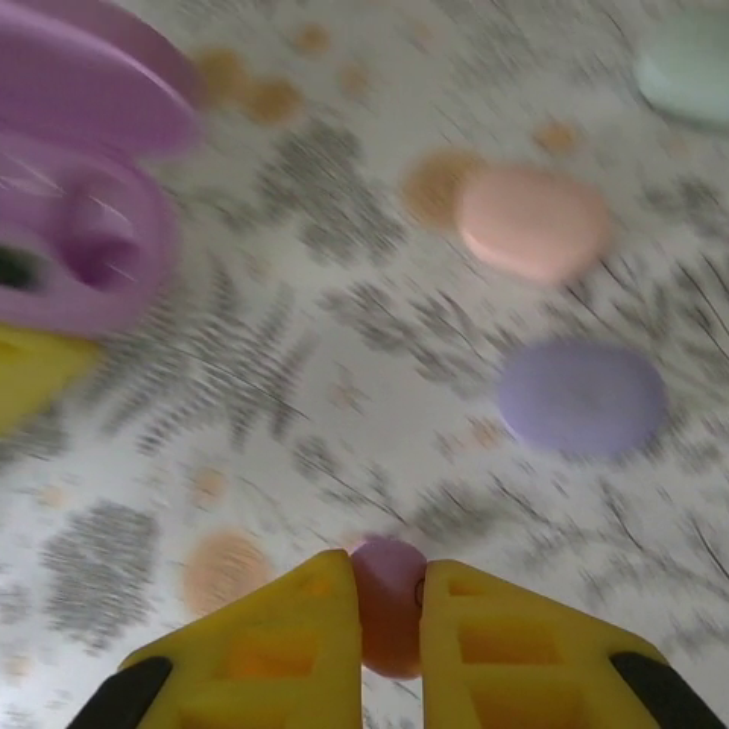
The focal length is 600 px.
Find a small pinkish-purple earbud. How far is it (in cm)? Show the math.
Pixel: (385, 565)
Opposite edges: (381, 675), (391, 538)
Size in the image = √((391 - 381)² + (675 - 538)²) = 137 px
Actual size ≈ 2.0 cm
Depth = focal length × actual size / size in the image = 600 × 2.0 / 137 = 8.8 cm
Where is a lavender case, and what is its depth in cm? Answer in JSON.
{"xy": [580, 398], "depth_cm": 20.8}
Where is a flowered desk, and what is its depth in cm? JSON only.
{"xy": [272, 380], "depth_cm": 26.2}
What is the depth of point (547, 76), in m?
0.272
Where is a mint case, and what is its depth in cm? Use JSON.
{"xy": [720, 69], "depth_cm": 22.9}
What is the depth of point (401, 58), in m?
0.291
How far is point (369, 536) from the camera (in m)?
0.238
